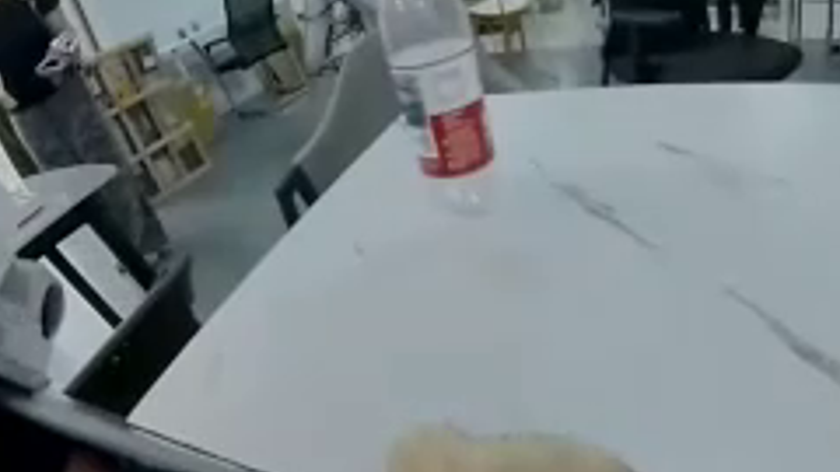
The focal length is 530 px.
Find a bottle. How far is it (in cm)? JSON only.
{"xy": [428, 33], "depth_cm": 33.4}
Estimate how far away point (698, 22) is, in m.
1.639
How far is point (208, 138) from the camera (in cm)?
307.8
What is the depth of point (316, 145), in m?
0.967
